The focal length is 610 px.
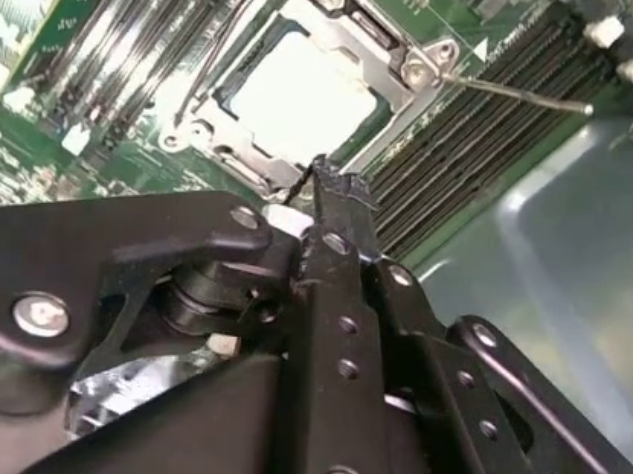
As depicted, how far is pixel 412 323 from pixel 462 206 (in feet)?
0.501

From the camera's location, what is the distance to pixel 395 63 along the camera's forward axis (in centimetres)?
22.0

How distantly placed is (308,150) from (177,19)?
6.7 centimetres

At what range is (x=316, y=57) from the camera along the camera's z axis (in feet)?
0.697

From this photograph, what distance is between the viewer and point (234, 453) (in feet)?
0.226

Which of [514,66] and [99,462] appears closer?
[99,462]

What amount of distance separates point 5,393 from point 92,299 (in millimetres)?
15

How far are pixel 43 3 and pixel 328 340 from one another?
0.592 ft

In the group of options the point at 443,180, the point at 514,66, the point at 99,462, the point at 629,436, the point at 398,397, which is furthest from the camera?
the point at 443,180

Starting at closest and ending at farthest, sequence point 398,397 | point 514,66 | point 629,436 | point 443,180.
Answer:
point 398,397
point 629,436
point 514,66
point 443,180

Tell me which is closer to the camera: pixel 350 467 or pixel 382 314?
pixel 350 467

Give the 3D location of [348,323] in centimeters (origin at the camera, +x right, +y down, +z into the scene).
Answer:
(0.5, 1.3, 9.4)

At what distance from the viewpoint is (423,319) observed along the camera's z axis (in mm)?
119

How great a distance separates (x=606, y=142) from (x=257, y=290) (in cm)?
17.8

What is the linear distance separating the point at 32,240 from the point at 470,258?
0.661 feet

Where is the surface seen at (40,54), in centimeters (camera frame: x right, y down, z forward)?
(-9.0, -5.9, 19.1)

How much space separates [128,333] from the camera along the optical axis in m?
0.099

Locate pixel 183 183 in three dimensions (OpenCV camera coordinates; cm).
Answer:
(-5.5, -2.2, 24.7)

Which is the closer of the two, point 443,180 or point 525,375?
point 525,375

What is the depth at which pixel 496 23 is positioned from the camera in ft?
0.709

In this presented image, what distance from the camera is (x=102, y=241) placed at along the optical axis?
0.085m

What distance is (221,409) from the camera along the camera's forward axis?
74mm

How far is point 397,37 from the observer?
0.701ft
